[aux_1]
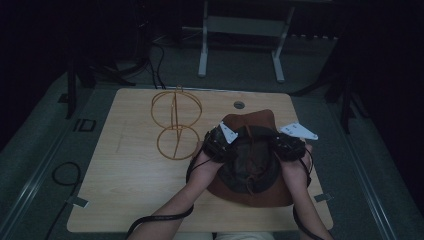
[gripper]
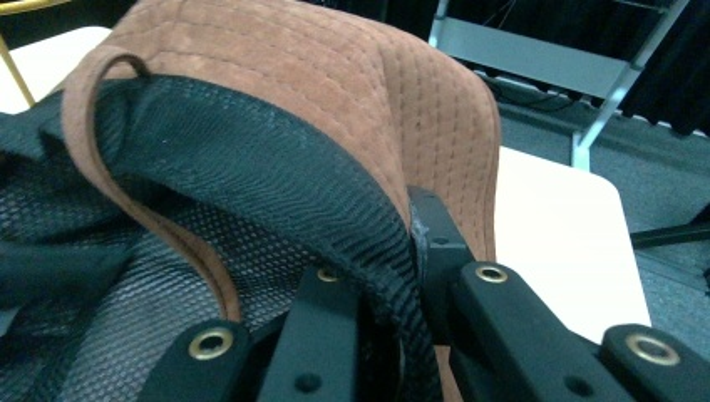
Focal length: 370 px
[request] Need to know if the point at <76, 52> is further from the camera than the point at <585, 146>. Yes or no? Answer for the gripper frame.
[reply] No
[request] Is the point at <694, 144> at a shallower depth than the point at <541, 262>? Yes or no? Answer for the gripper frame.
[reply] No
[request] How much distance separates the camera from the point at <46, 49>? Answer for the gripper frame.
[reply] 0.51 m
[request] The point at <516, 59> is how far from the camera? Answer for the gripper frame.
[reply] 1.49 m
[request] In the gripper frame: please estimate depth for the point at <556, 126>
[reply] 1.71 m
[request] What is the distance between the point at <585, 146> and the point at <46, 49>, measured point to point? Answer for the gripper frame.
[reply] 1.74 m
